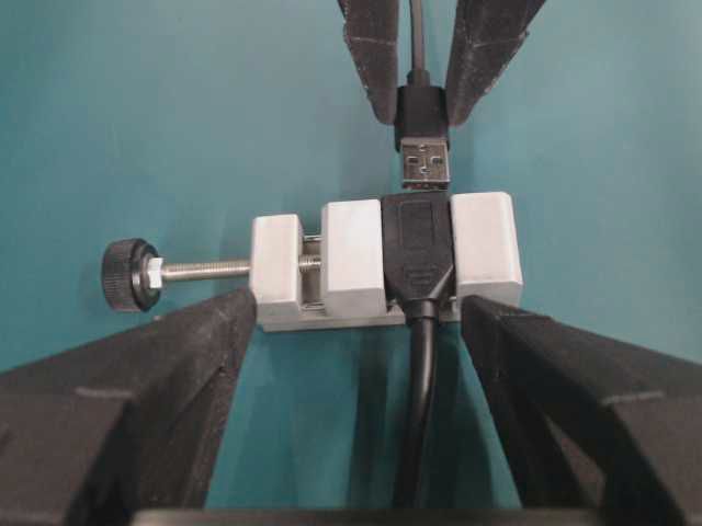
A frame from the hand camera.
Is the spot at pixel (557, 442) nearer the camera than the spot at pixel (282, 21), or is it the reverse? The spot at pixel (557, 442).
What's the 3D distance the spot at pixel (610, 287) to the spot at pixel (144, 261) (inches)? 4.5 inches.
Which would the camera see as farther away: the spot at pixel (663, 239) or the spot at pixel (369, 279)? The spot at pixel (663, 239).
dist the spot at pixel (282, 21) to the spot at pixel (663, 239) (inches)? 5.4 inches.
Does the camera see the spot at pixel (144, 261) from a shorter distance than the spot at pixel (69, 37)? Yes.
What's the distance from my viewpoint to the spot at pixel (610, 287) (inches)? 6.8 inches.
